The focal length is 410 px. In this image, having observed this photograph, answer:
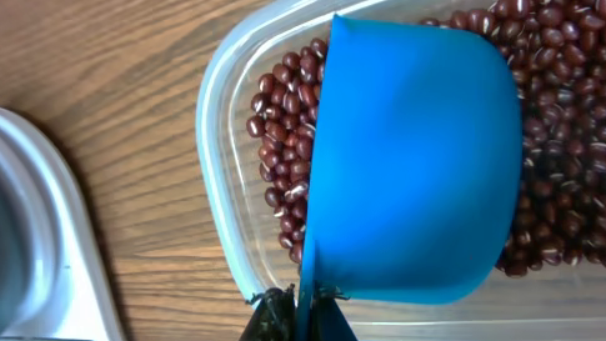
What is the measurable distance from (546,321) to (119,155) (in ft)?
0.79

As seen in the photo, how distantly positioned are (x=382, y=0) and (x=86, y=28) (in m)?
0.18

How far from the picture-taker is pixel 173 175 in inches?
9.26

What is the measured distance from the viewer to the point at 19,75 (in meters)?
0.27

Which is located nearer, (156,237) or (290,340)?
(290,340)

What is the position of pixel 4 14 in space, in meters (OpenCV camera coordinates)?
(-0.193, -0.101, 0.261)

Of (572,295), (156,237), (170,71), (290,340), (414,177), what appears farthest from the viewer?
(156,237)

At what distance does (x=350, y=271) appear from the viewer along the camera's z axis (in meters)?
0.10

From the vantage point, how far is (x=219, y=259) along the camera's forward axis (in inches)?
9.26

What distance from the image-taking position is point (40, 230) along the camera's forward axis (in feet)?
0.78

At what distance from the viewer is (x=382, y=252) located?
0.10 meters

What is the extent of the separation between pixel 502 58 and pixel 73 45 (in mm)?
237

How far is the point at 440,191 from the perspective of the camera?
0.320ft

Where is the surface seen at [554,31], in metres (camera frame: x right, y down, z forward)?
(0.077, -0.043, 0.122)

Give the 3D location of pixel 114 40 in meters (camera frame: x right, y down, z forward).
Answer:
(-0.108, -0.075, 0.232)

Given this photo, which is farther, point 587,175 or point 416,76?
point 587,175

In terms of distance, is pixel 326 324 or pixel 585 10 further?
pixel 585 10

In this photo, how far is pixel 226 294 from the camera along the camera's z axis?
0.24 metres

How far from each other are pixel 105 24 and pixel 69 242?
132 millimetres

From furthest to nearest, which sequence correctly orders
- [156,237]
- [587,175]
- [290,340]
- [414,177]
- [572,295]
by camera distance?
[156,237] > [572,295] > [587,175] > [414,177] > [290,340]

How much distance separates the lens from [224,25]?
0.20m

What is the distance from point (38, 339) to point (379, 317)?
23.8 cm
